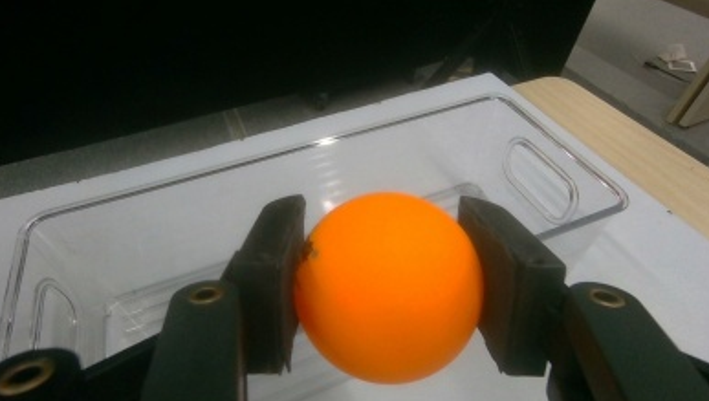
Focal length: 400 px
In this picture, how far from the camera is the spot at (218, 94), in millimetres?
1118 mm
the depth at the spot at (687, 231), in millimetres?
264 mm
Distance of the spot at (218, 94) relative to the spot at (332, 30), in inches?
14.4 in
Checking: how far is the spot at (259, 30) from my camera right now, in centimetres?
101.3 cm
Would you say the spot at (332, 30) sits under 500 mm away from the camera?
No
